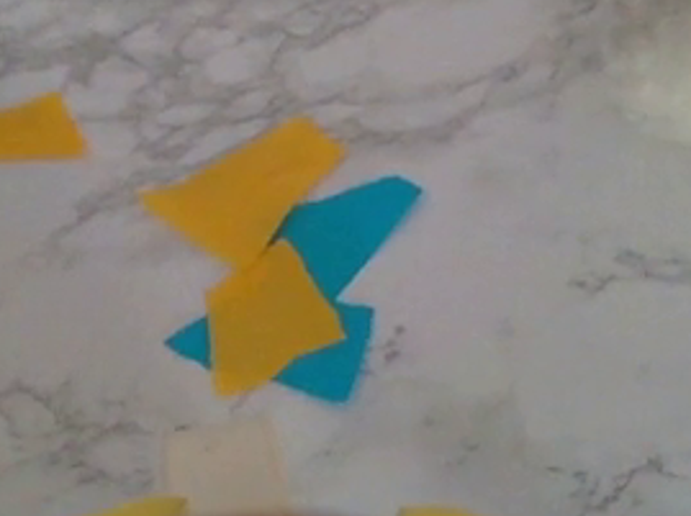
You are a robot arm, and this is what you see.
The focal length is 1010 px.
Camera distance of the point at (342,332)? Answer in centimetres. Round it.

The depth is 36 cm.

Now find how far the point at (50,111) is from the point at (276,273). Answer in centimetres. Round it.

My estimate is 13 cm.

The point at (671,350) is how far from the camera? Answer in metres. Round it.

Depth: 0.35 m.

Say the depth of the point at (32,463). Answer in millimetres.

About 340 mm from the camera.

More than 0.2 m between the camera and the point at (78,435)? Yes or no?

yes

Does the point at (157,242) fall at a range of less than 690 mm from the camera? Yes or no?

yes

